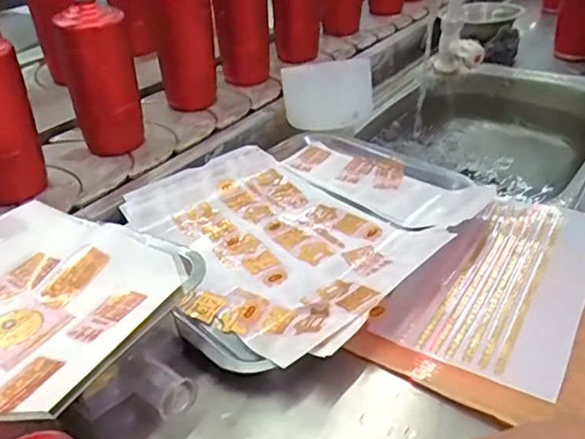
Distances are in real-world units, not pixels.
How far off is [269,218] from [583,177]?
386mm

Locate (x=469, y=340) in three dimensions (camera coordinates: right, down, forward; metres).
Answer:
(0.139, 0.095, 0.425)

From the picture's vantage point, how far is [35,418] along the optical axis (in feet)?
0.932

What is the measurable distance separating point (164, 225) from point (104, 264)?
5.23 inches

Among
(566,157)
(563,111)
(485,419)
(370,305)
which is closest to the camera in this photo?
(485,419)

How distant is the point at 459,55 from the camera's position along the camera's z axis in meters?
0.901

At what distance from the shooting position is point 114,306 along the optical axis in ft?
1.357

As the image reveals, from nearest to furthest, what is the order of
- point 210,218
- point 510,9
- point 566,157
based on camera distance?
point 210,218, point 566,157, point 510,9

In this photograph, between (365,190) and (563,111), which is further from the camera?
(563,111)

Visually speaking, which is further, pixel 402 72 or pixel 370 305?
pixel 402 72

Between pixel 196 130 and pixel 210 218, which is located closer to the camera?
pixel 210 218

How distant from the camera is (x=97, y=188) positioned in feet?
2.064

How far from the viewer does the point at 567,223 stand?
0.555 meters

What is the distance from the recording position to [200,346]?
0.421 m

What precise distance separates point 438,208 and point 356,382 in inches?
8.88

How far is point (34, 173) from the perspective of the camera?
2.003 feet

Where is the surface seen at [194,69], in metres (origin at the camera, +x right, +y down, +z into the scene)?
(-0.142, -0.217, 0.776)

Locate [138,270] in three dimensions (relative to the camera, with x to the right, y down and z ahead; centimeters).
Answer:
(-12.6, 4.1, 44.0)

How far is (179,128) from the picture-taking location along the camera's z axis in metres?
0.746

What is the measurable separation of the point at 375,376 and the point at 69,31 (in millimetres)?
489

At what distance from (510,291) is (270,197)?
10.79 inches

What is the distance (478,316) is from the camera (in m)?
0.443

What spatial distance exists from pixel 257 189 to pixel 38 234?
0.242m
